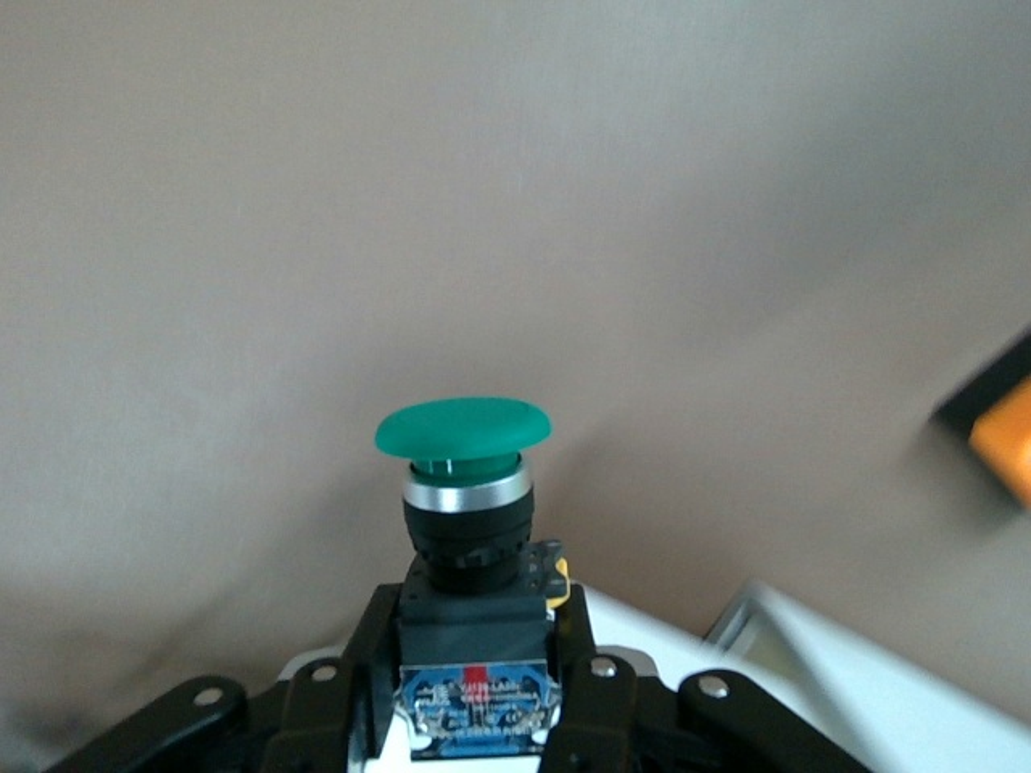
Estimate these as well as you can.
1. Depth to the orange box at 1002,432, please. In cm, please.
30.1
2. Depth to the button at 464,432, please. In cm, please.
13.4
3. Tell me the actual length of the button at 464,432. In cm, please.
3.7
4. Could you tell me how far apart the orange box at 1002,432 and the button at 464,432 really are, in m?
0.299
